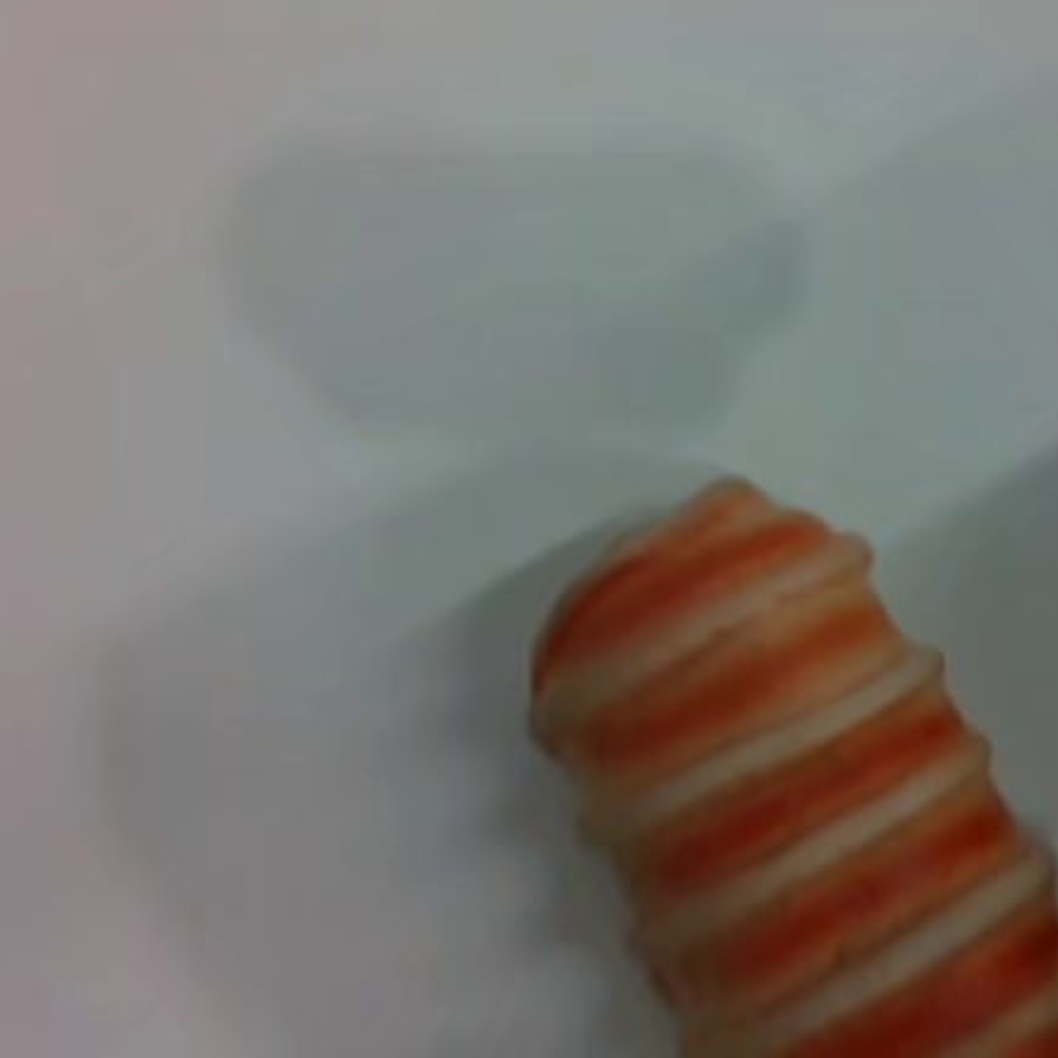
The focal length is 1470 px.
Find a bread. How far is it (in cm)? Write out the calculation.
Position in the image: (803, 817)
Edges: (633, 928), (986, 743)
Span in the image = √((986 - 633)² + (928 - 743)²) = 399 px
True span ≈ 6.1 cm
Depth = focal length · true span / span in the image = 1470 · 6.1 / 399 = 22.5 cm
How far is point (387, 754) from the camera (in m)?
0.261
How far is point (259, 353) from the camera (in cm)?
27.9
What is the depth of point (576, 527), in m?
0.270
